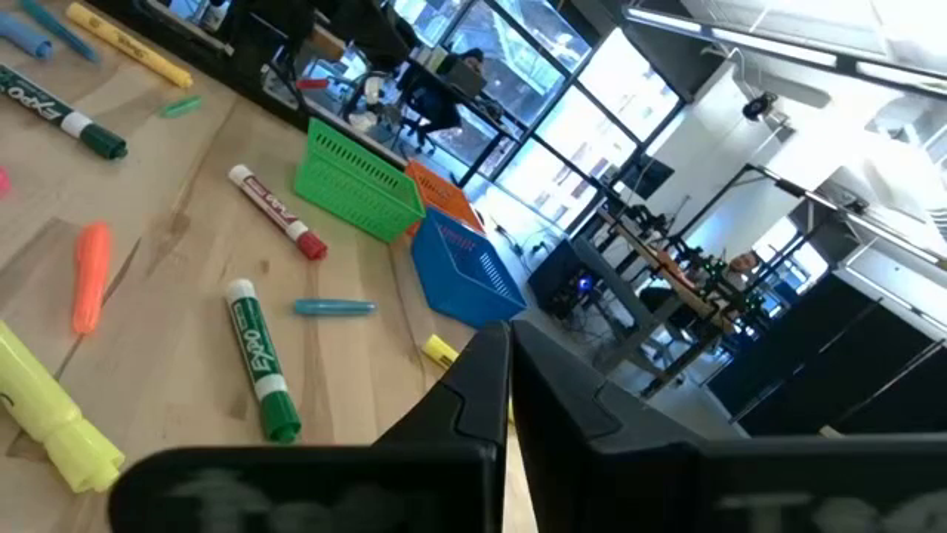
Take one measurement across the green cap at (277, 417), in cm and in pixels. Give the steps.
Actual size ≈ 1.8 cm
Edge pixels: (262, 421), (296, 414)
Size in the image = √((296 - 262)² + (421 - 414)²) = 35 px
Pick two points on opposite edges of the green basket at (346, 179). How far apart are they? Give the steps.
Actual size ≈ 13.5 cm
Edge pixels: (306, 155), (413, 221)
Size in the image = √((413 - 306)² + (221 - 155)²) = 126 px
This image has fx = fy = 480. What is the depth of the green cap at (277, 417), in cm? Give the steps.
Depth = focal length · actual size / size in the image = 480 · 1.8 / 35 = 24.7 cm
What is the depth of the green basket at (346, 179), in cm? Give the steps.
Depth = focal length · actual size / size in the image = 480 · 13.5 / 126 = 51.4 cm
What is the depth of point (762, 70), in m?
4.069
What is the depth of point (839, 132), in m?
3.753
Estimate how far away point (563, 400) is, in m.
0.070
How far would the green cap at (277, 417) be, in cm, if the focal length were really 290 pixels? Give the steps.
Depth = focal length · actual size / size in the image = 290 · 1.8 / 35 = 14.9 cm
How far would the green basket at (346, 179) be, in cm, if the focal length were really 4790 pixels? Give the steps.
Depth = focal length · actual size / size in the image = 4790 · 13.5 / 126 = 513.2 cm
